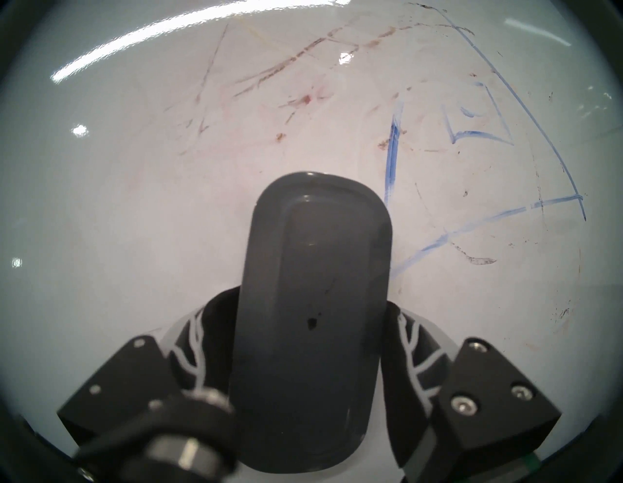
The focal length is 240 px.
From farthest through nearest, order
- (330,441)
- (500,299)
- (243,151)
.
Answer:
(500,299), (243,151), (330,441)

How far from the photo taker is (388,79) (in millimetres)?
126

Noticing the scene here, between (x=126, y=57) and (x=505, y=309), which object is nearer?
(x=126, y=57)

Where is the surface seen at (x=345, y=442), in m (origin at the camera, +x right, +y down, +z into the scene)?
(0.015, 0.085, 0.088)

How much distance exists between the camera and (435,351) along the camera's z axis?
0.074 m

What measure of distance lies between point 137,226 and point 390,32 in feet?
0.596

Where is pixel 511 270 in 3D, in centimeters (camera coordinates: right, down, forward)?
(12.8, 2.0, 13.4)

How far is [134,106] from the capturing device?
10.1 cm

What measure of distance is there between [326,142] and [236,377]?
111 millimetres

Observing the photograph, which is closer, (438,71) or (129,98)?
(129,98)

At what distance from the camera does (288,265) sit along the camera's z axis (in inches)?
3.50

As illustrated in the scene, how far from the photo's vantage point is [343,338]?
9.1cm

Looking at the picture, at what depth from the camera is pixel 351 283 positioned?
9.4cm

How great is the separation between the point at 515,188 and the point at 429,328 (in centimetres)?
12.6

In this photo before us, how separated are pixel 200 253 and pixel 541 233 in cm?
21.8

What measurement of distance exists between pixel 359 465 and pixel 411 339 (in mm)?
92

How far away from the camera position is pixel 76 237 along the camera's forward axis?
0.303 ft

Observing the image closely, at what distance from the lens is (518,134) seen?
143 millimetres

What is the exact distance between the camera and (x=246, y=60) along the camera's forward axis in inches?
4.40

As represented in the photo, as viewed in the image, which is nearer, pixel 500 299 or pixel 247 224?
pixel 247 224

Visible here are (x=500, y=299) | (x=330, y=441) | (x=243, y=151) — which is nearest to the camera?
(x=330, y=441)

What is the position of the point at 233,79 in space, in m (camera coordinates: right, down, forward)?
(-0.039, -0.080, 0.110)
